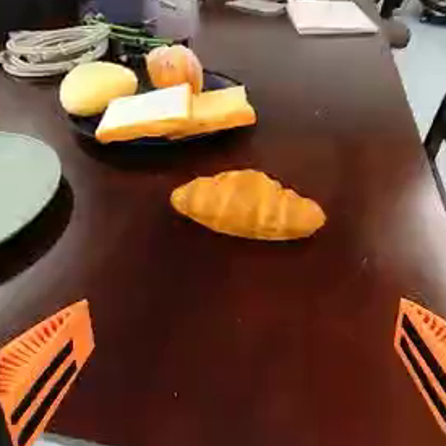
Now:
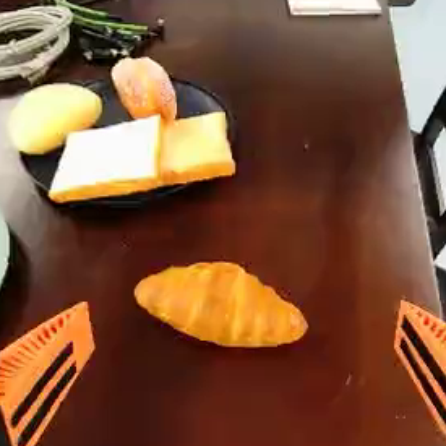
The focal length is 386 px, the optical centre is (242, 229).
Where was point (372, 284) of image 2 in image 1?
[381, 200]
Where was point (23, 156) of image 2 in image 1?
[70, 116]
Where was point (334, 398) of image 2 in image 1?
[352, 273]
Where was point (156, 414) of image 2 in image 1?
[191, 283]
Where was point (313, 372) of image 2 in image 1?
[332, 256]
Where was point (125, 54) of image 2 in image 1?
hidden
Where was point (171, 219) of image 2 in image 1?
[199, 161]
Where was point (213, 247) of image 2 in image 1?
hidden
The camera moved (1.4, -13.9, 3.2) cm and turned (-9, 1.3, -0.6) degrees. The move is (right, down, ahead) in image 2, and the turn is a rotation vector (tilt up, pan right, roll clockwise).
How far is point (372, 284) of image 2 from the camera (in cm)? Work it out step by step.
In image 1: (381, 200)
Lens distortion: small
Without the rotation = (381, 200) rotated by (9, -1.3, 0.6) degrees = (375, 140)
Shift in y = 140 - 284 = -144 px
Pixels from centre = 140 - 229 = -89 px
Depth = (focal length × move down - pixels from centre × move ahead) / shift = (386 × (-13.9) - (-89) × 3.2) / (-144) = (-5365.4 - (-284.8)) / (-144) = -5080.6 / (-144) = 35.3 cm
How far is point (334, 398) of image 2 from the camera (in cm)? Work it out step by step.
In image 1: (352, 273)
Lens distortion: small
Without the rotation = (352, 273) rotated by (9, -1.3, 0.6) degrees = (342, 213)
Shift in y = 213 - 398 = -185 px
Pixels from centre = 213 - 229 = -16 px
Depth = (focal length × move down - pixels from centre × move ahead) / shift = (386 × (-13.9) - (-16) × 3.2) / (-185) = (-5365.4 - (-51.2)) / (-185) = -5314.2 / (-185) = 28.7 cm
